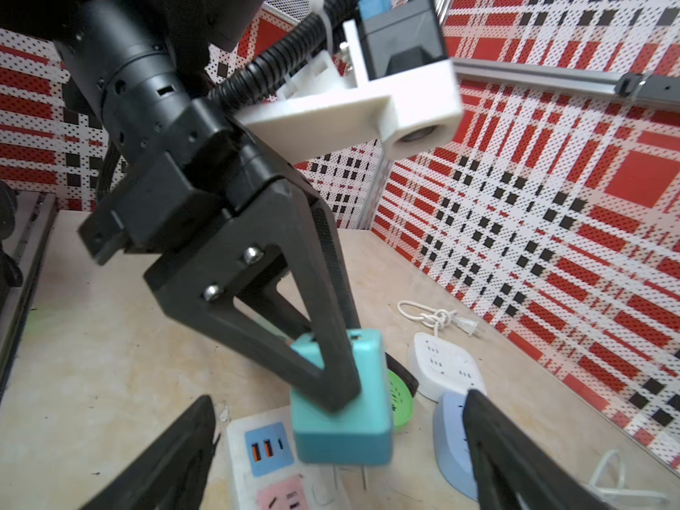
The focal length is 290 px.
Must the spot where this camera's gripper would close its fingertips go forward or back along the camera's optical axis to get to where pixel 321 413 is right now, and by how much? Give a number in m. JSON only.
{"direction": "forward", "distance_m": 0.020}

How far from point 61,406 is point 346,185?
734 millimetres

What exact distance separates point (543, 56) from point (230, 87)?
714 millimetres

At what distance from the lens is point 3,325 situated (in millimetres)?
264

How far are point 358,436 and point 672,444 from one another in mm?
669

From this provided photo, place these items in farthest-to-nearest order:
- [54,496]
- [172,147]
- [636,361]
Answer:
[636,361], [54,496], [172,147]

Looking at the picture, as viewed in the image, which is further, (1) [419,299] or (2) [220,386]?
(1) [419,299]

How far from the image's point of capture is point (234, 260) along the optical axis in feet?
0.34

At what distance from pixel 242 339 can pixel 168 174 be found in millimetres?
60

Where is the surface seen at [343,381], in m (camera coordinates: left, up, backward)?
(-0.001, -0.044, -0.108)

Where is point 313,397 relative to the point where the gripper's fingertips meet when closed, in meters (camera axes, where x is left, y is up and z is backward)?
(0.008, -0.003, -0.015)

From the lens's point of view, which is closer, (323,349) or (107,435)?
(323,349)

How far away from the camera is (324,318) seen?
10.6cm

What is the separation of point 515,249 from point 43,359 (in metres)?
0.76

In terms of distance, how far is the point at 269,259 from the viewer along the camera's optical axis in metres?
0.11

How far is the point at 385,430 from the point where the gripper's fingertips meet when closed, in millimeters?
29

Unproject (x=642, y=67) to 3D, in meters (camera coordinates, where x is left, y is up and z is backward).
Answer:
(-0.491, 0.286, -0.464)

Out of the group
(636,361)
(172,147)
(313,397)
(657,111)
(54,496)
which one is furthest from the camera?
(636,361)

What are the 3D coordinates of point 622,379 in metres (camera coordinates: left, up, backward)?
(-0.493, -0.203, -0.509)

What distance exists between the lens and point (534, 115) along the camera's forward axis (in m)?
0.58

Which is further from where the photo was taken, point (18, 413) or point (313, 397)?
point (18, 413)

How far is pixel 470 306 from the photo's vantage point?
2.336 feet

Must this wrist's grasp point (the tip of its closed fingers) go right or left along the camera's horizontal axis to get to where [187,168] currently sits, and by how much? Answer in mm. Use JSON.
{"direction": "left", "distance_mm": 45}

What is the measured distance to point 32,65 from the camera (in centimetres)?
40.2

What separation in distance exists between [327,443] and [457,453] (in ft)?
0.80

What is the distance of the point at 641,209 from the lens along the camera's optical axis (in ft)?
1.57

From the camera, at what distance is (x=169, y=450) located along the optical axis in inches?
2.80
